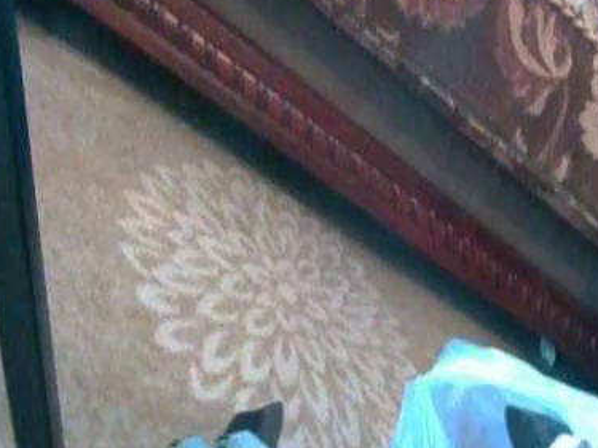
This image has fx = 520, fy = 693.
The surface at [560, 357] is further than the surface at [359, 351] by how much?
With the surface at [359, 351] set to zero depth, the surface at [560, 357] sits at 344 mm.

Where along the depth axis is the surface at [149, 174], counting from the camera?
From the look of it, the surface at [149, 174] is 706 mm from the camera.

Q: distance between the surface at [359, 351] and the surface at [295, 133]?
Measured point to point, the surface at [359, 351] and the surface at [295, 133] are 260 mm apart.

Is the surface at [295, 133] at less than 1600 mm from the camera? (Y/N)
Y.

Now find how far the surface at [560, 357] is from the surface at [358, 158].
The straight-line distance between the surface at [358, 158] and the surface at [560, 357] is 615 mm.

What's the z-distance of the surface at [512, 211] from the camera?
The distance from the camera to the surface at [512, 211] is 856 mm.

